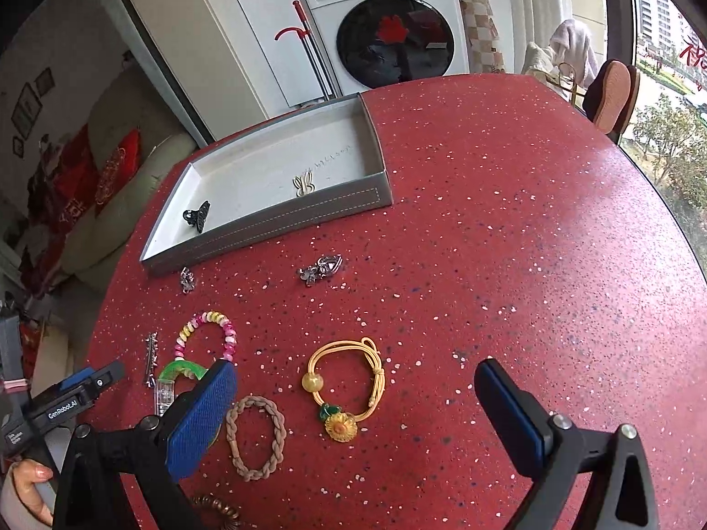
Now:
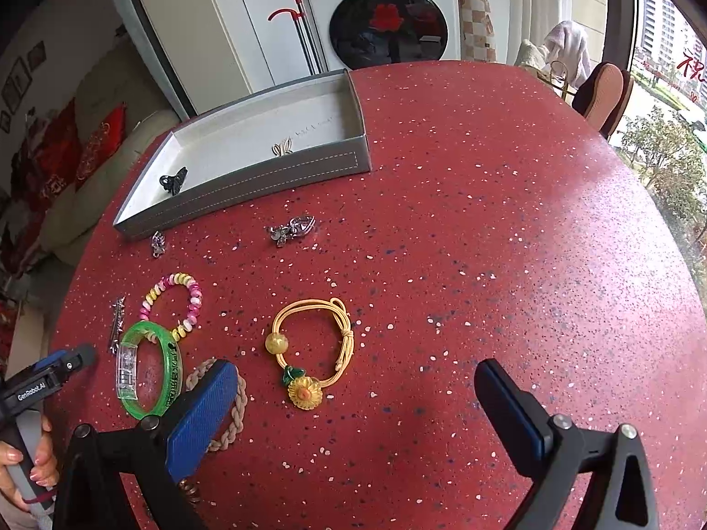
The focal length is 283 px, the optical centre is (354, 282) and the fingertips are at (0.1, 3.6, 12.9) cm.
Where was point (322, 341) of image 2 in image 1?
[355, 379]
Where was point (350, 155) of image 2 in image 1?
[372, 191]
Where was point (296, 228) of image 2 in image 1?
[324, 267]
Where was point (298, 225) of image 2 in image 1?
[326, 264]
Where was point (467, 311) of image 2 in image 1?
[489, 345]
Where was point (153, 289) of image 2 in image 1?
[186, 326]
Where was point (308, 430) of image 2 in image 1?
[344, 459]
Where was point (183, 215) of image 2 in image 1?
[210, 252]
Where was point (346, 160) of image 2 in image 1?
[368, 196]
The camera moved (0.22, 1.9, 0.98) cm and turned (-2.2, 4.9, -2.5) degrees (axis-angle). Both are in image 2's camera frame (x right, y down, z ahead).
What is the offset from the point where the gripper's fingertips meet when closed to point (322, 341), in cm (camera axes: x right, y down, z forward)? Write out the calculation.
Same point in image 1: (355, 379)
Lens distortion: too large to triangulate
Estimated depth ~ 16.3 cm
Right of the camera = (x - centre x) * depth / focal length = (322 - 354) * 16.3 / 283 = -1.8 cm
Down from the camera = (y - centre y) * depth / focal length = (341 - 282) * 16.3 / 283 = 3.4 cm
Offset = (right, down, depth) - fingertips = (-1.8, 3.4, 16.3) - (0.1, 3.6, 12.9) = (-1.9, -0.2, 3.4) cm
Would the fingertips close on that exact spot? no
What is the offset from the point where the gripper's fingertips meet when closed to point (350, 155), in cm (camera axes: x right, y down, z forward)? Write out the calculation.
Same point in image 1: (372, 191)
Lens distortion: too large to triangulate
Estimated depth ~ 21.1 cm
Right of the camera ~ -0.4 cm
Down from the camera ~ -10.2 cm
Offset = (right, down, depth) - fingertips = (-0.4, -10.2, 21.1) - (0.1, 3.6, 12.9) = (-0.5, -13.8, 8.2) cm
Would the fingertips close on that exact spot? no
